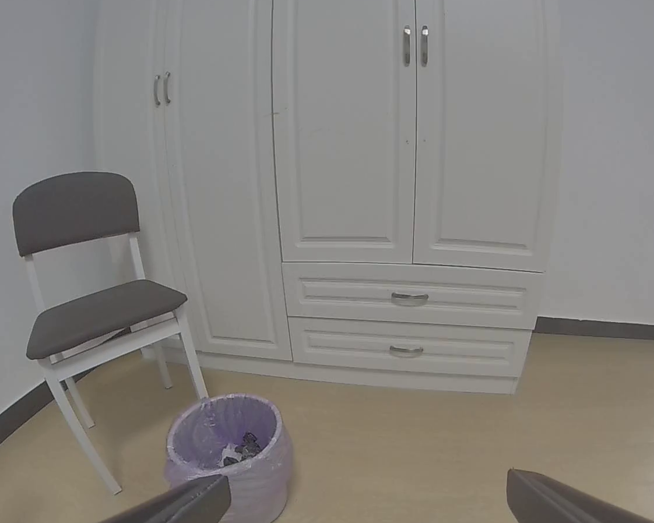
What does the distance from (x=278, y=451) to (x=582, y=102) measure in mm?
1722

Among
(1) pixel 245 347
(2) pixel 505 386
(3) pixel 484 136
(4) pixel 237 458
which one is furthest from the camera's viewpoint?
(1) pixel 245 347

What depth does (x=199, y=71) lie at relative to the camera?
889 mm

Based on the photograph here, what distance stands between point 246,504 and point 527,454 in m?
0.730

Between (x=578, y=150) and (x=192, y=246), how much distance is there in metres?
1.646

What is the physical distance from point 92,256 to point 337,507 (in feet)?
4.799

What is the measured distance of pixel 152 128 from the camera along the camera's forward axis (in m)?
0.975

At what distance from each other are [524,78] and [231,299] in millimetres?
1119

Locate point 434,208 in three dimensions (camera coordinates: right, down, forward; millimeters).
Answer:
(291, -152, 809)

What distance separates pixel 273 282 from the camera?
989mm

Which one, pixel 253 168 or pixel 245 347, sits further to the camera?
pixel 245 347

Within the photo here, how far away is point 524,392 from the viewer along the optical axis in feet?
2.834

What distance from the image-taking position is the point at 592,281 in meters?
1.174

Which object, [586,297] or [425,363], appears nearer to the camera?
[425,363]

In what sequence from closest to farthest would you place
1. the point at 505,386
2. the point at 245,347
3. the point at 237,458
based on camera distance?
the point at 237,458
the point at 505,386
the point at 245,347

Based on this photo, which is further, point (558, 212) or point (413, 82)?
point (558, 212)

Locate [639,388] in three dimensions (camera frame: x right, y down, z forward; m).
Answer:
(1.252, 0.440, 0.756)

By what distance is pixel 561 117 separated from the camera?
0.653m

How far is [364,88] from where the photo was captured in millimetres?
786

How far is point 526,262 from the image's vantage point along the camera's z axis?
0.761m

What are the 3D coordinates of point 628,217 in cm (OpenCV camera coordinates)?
(142.2, -29.9, 105.9)

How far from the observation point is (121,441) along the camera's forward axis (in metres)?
0.754

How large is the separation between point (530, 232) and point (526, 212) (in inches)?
2.25
